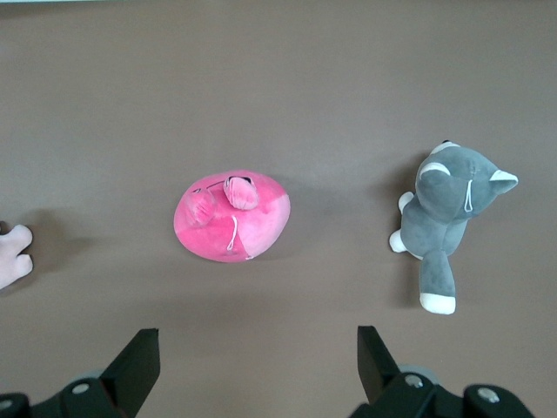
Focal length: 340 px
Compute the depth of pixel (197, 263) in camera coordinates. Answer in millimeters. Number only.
630
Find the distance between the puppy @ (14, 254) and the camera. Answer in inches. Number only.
23.3
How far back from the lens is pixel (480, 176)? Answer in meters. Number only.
0.474
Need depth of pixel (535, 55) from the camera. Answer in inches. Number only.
24.4
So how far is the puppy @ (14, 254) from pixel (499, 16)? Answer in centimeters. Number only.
98.4
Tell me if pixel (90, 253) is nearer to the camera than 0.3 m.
No
